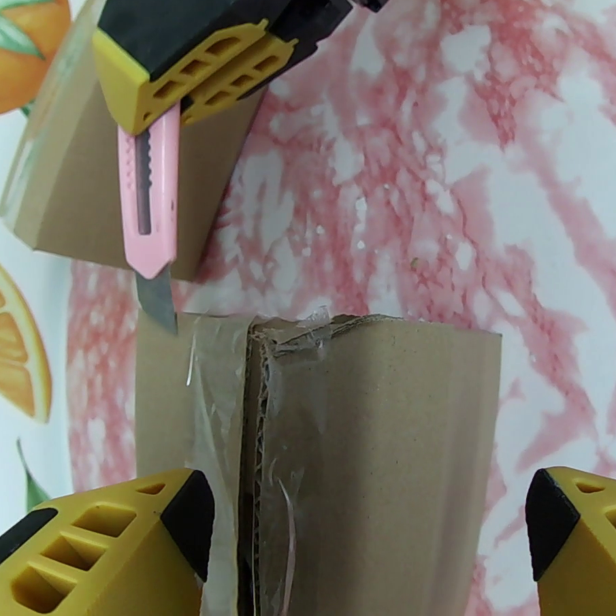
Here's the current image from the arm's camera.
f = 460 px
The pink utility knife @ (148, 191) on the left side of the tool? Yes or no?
Yes
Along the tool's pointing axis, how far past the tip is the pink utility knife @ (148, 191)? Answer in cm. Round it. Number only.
9
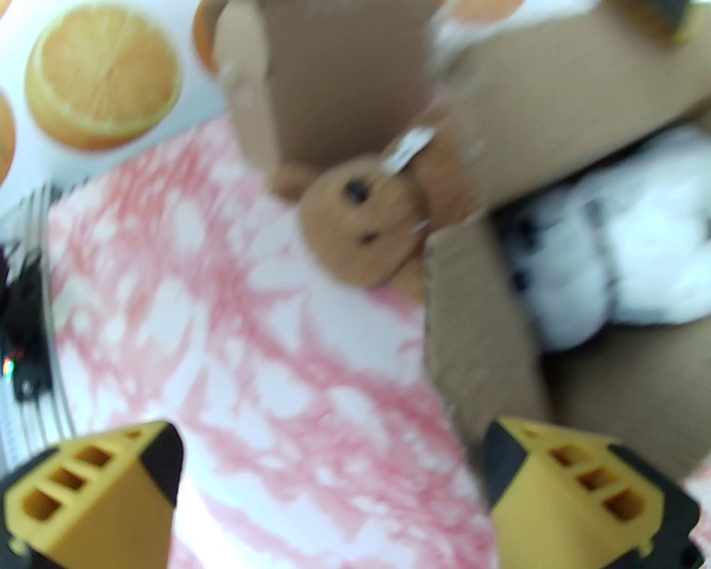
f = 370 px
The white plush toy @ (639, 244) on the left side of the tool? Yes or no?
No
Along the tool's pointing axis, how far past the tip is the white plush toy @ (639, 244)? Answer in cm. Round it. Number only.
8
